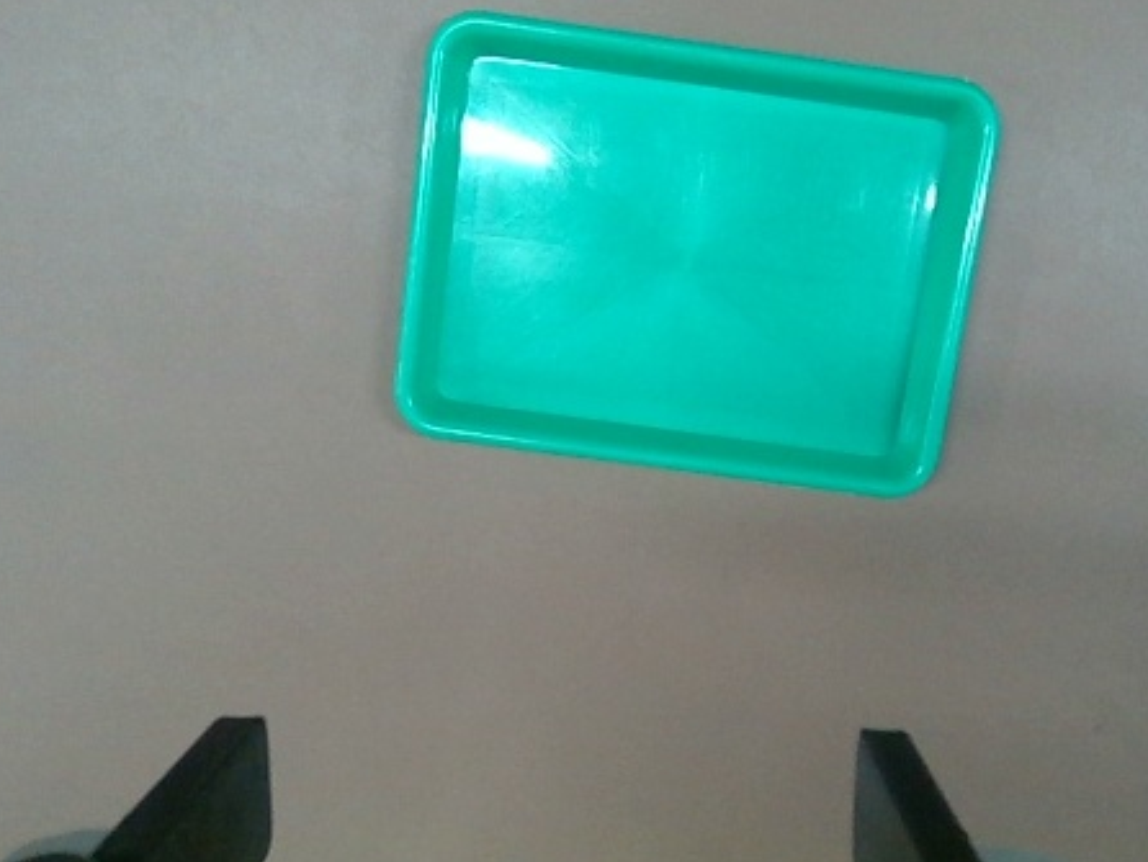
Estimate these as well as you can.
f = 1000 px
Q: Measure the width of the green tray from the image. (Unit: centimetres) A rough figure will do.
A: ~33 centimetres
